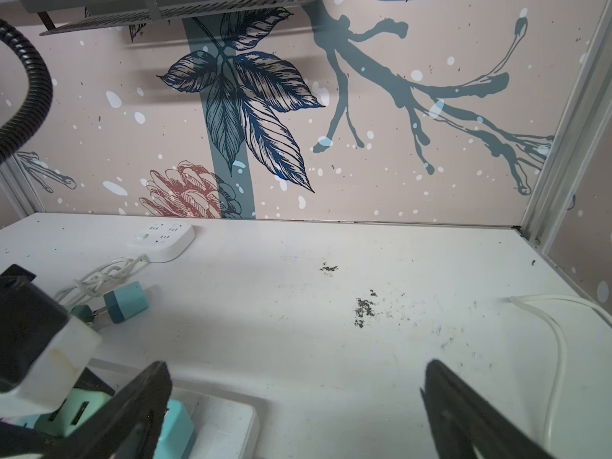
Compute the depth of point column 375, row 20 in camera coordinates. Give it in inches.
16.4 in
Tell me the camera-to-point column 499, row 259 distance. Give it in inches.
16.6 in
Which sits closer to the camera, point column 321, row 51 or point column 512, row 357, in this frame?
point column 512, row 357
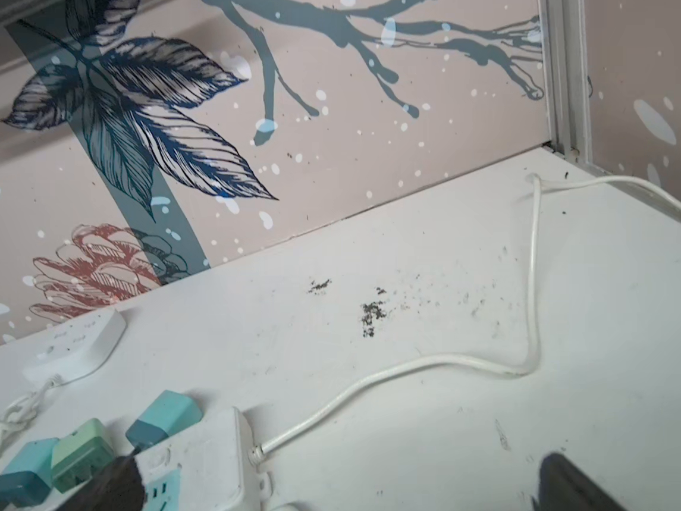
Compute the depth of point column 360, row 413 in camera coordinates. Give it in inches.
12.0 in
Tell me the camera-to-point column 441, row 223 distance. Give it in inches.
19.0 in
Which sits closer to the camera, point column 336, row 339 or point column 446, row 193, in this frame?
point column 336, row 339
